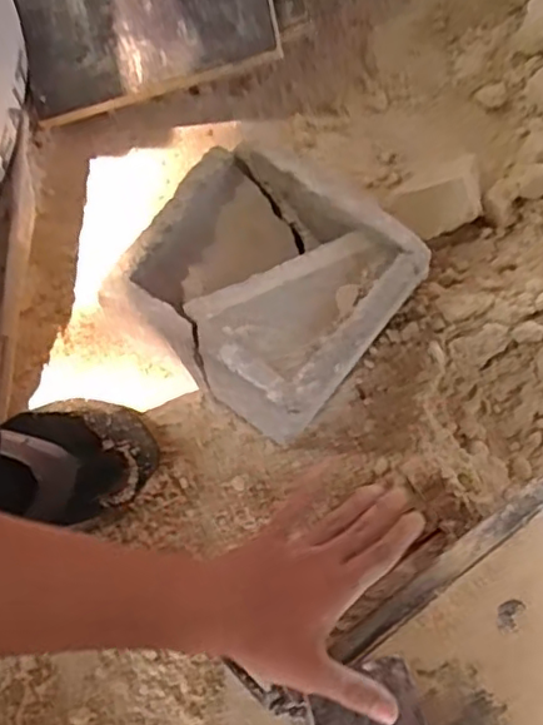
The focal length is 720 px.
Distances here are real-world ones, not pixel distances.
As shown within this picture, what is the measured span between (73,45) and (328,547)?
552 millimetres

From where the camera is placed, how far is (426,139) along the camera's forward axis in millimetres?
762

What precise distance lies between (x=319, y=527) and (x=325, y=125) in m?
0.45

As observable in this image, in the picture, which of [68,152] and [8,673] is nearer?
[8,673]

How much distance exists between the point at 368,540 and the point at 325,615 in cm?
7.1

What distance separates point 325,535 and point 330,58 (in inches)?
21.40

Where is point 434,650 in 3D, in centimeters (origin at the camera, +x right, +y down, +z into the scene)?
(11.1, 19.5, 48.2)

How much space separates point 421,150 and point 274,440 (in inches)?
13.47

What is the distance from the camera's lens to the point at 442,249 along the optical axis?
71.1 cm

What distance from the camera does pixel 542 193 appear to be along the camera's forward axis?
0.71 metres

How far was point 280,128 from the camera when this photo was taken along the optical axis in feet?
2.48

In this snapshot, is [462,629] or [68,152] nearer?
[462,629]

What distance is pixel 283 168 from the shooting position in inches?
24.95

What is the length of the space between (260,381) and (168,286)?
13.6cm

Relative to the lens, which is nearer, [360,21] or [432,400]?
[432,400]

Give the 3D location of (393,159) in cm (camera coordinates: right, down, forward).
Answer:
(12.4, -20.6, 75.8)

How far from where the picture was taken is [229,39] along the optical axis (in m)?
0.69

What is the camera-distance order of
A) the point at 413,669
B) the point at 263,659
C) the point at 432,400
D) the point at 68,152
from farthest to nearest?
the point at 68,152
the point at 432,400
the point at 413,669
the point at 263,659

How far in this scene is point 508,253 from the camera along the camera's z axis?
691 mm

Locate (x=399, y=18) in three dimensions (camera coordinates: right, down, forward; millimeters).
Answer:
(140, -374, 820)

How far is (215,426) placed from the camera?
646 millimetres

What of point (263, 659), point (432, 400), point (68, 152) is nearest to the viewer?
point (263, 659)

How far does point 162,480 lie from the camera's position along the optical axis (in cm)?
62.6
